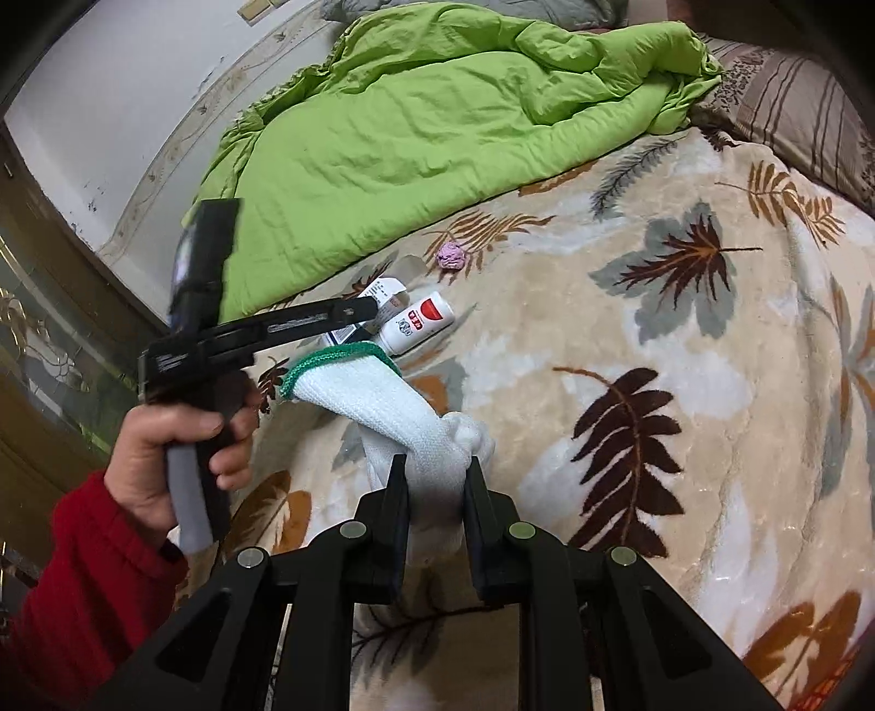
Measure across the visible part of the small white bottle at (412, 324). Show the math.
Actual span ≈ 2.9 cm
Opposite edges: (404, 310), (422, 340)
Span in the image = √((422 − 404)² + (340 − 310)²) = 35 px
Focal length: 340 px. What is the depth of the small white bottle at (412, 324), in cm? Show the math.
Distance = focal length × actual span / span in the image = 340 × 2.9 / 35 = 28.2 cm
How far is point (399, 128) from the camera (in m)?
0.438
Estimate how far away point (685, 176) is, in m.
0.230
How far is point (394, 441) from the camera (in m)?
0.113
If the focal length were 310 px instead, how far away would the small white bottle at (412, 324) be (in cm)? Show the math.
Distance = focal length × actual span / span in the image = 310 × 2.9 / 35 = 25.7 cm
